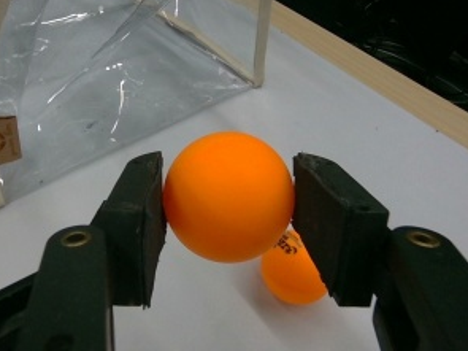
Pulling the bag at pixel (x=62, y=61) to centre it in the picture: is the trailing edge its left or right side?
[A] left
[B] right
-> A
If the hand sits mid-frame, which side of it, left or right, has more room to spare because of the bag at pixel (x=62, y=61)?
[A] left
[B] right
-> B
